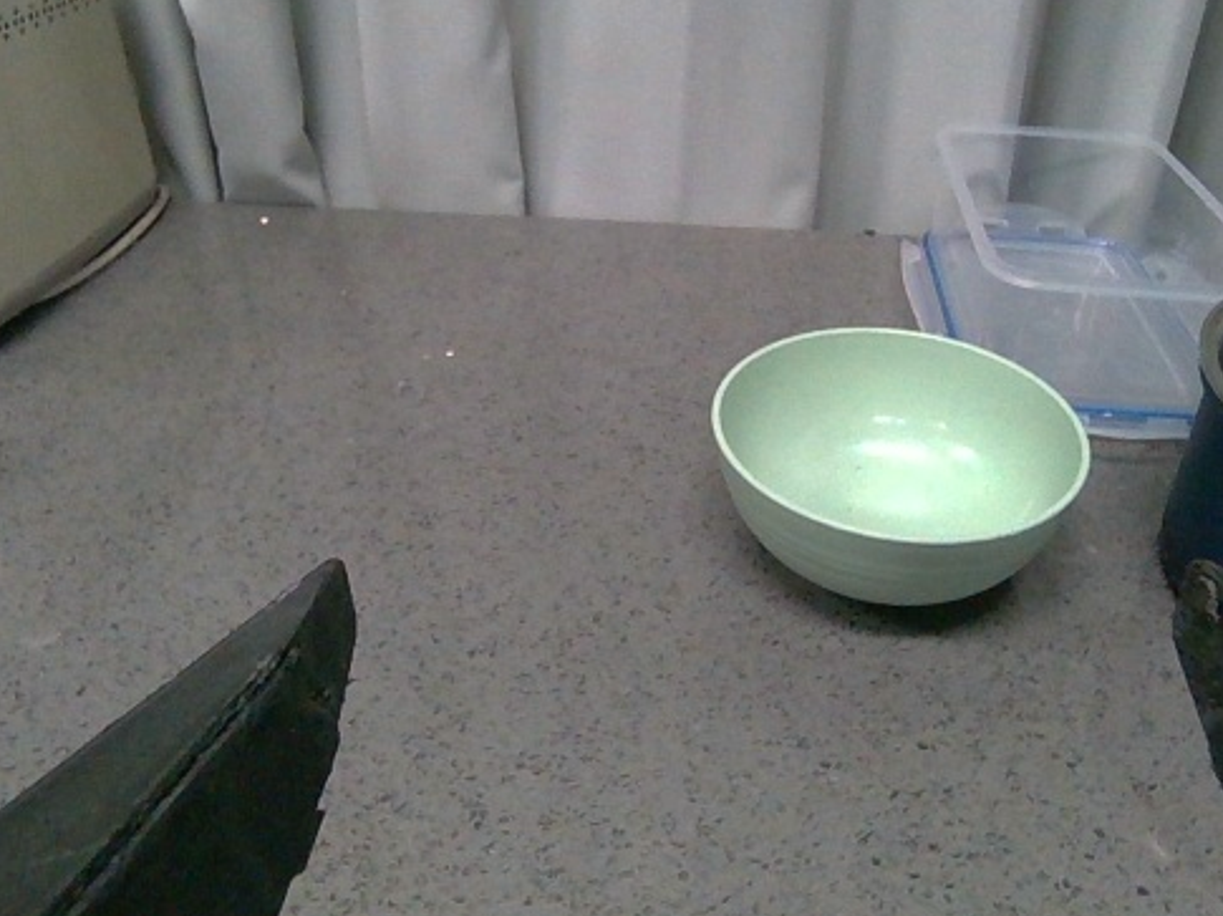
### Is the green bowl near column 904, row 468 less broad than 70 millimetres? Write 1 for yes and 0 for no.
0

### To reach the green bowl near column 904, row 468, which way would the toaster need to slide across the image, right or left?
right

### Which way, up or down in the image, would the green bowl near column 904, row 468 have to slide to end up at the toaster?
up

